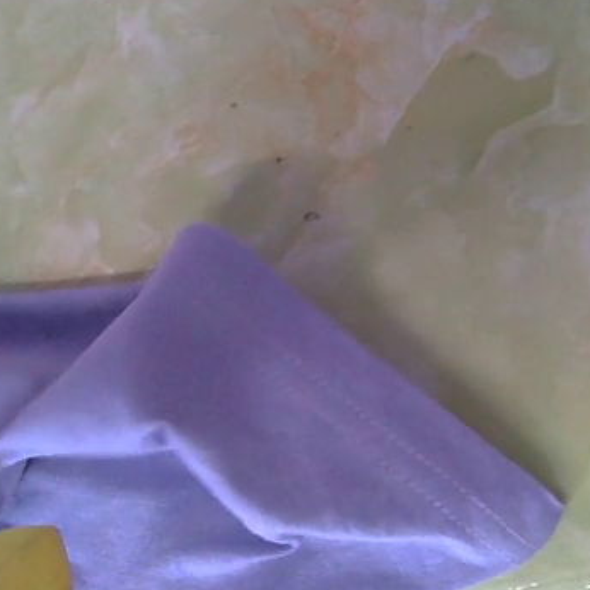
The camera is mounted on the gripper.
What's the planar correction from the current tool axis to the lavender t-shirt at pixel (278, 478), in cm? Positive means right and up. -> -1.5, -3.6
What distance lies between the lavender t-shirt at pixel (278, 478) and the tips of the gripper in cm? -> 7.0
